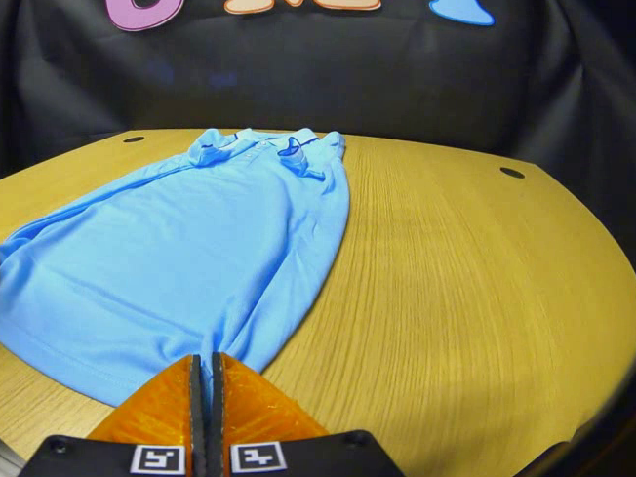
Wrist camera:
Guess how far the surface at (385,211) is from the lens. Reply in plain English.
From where the picture was taken, the surface at (385,211) is about 342 mm away.
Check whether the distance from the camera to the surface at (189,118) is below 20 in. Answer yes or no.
no
